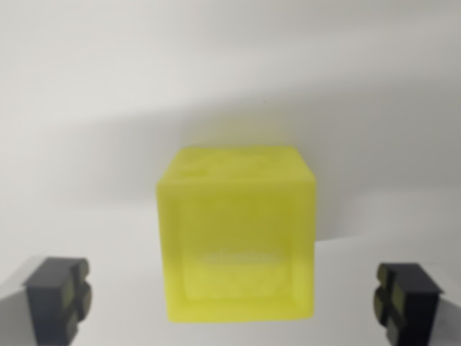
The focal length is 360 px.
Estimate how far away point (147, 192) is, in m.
0.177
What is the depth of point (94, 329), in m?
0.198
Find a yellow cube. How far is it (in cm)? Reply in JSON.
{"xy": [238, 205], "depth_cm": 12.4}
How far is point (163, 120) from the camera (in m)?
0.167
